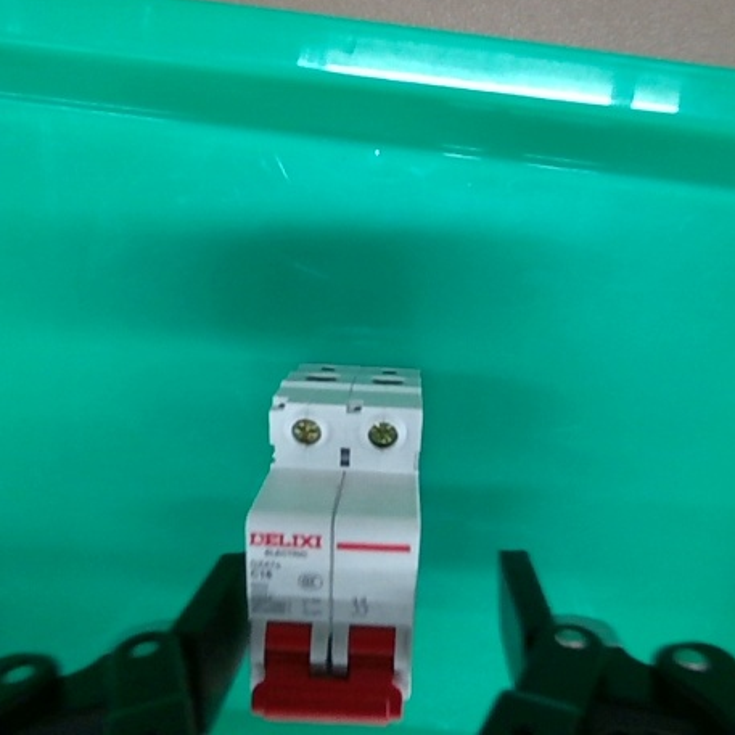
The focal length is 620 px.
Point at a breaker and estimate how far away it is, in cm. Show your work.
Pixel: (335, 510)
Edge pixels: (246, 541), (418, 545)
Apparent size = √((418 − 246)² + (545 − 541)²) = 172 px
True size ≈ 3.6 cm
Distance from the camera = focal length × true size ÷ apparent size = 620 × 3.6 ÷ 172 = 13.0 cm
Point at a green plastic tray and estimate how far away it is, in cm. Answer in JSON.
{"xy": [645, 269], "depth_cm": 17.6}
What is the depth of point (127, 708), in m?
0.089
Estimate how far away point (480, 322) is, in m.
0.180
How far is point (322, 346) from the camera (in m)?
0.182
